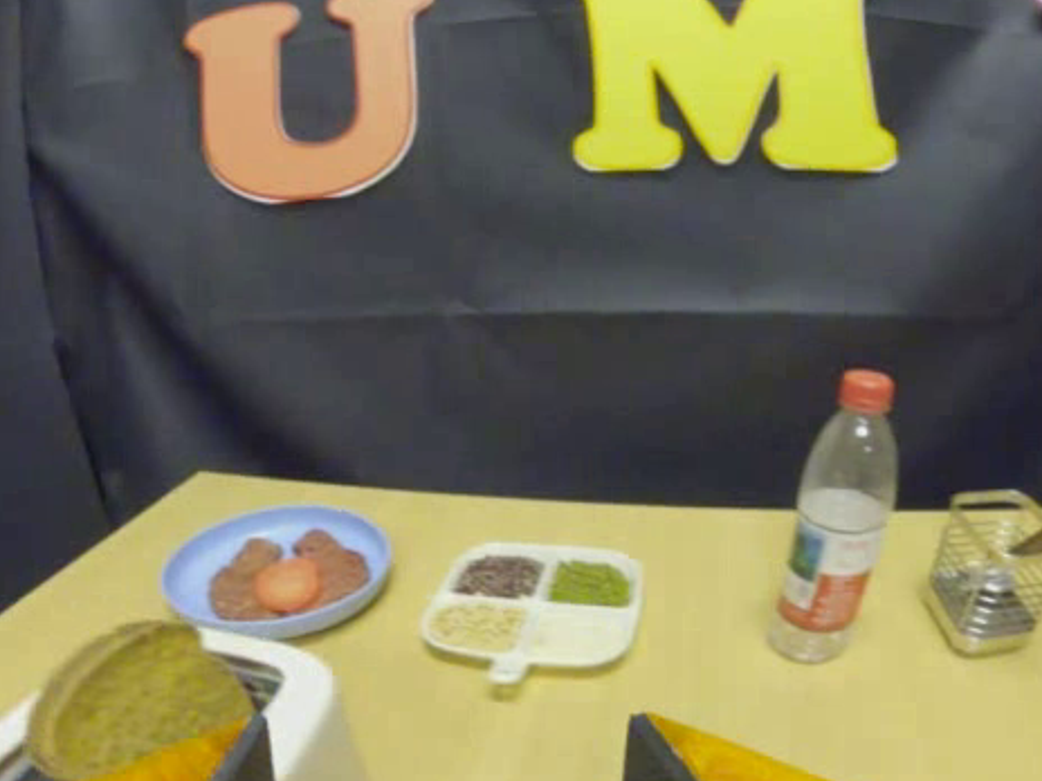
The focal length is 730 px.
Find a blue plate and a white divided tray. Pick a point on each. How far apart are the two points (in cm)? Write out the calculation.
Blue plate: pixel (284, 524), depth: about 66.5 cm
White divided tray: pixel (573, 636), depth: about 49.6 cm
Difference across the image: about 25.9 cm
Depth difference = 66.5 - 49.6 = 16.9 cm
Straight-line distance = sqrt(difference across the image^2 + depth difference^2) = sqrt(25.9^2 + 16.9^2) = 30.9 cm
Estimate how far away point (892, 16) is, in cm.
57.2
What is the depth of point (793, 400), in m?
0.744
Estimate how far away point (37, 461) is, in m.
0.844
